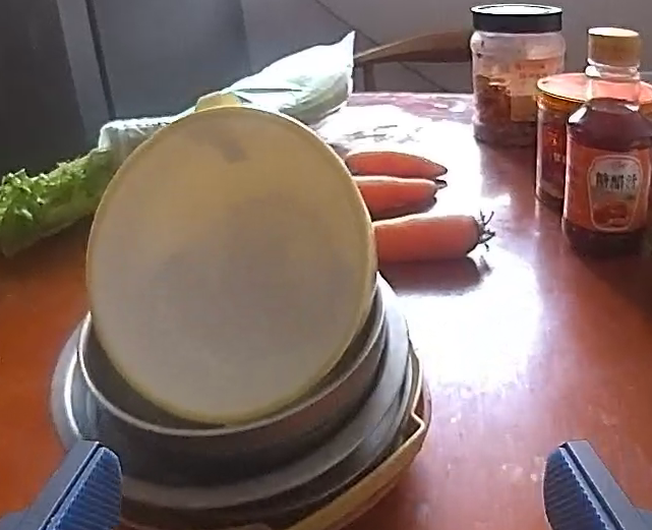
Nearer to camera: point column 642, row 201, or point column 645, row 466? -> point column 645, row 466
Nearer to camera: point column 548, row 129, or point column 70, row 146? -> point column 548, row 129
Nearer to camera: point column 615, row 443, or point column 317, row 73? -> point column 615, row 443
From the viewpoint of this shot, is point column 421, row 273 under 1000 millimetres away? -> yes
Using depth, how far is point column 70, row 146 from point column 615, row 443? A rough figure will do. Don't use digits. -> one thousand fifty-three millimetres
